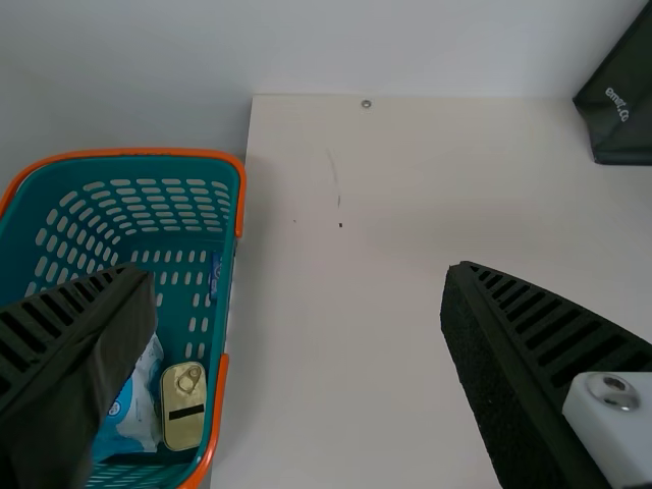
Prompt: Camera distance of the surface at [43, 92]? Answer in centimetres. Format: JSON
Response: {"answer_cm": 57.8}

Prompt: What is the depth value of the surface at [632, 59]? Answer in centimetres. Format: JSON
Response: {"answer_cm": 49.3}

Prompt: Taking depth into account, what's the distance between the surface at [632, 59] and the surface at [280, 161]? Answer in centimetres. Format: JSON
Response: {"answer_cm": 46.3}

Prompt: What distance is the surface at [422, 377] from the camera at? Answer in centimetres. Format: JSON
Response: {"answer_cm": 41.7}

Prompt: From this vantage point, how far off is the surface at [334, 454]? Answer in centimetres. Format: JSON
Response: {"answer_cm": 38.4}

